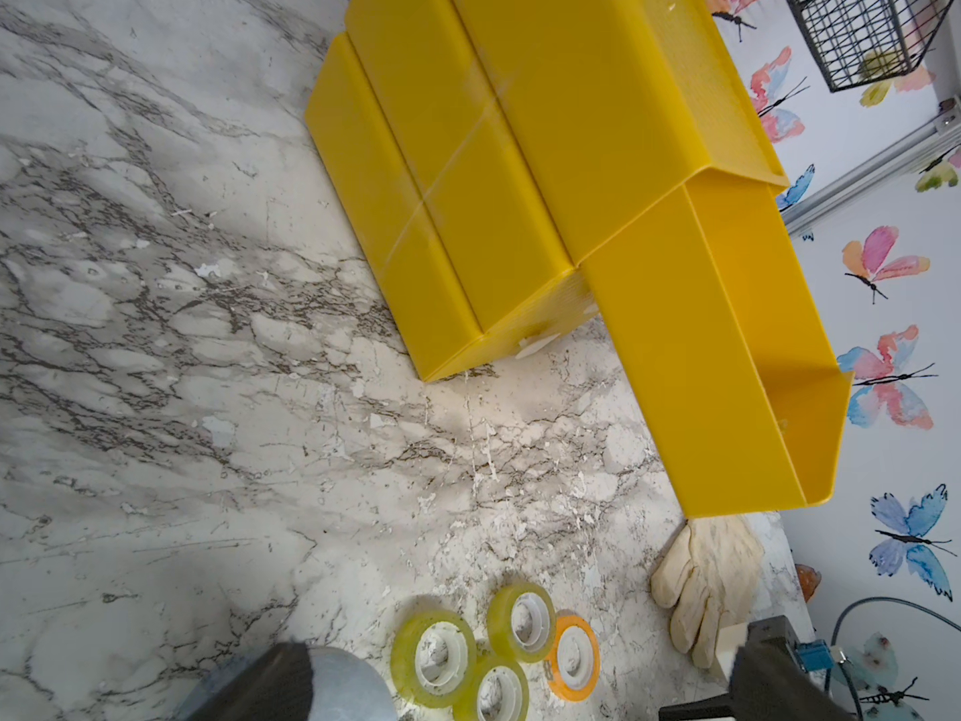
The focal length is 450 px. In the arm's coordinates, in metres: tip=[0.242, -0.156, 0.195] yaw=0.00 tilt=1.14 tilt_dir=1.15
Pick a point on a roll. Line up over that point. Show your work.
Roll: pixel (431, 655)
Spot straight below the gripper: (334, 672)
Offset right in the picture ≈ 0.085 m
Offset up in the picture ≈ 0.010 m
Picture right, in the arm's axes = (cos(yaw), sin(yaw)) = (cos(0.00), sin(0.00)) = (1.000, 0.000)
Picture up, in the arm's axes = (-sin(yaw), cos(yaw)) = (0.000, 1.000)
Move = offset right × picture right + offset up × picture up = 0.085 × (1.000, 0.000) + 0.010 × (0.000, 1.000) = (0.085, 0.010) m
New position = tip + move = (0.242, -0.156) + (0.085, 0.010) = (0.327, -0.146) m
Distance to move = √(0.085² + 0.010²) = 0.086 m
Lined up to begin with (within 0.02 m)? 0.086 ≥ 0.02, so no
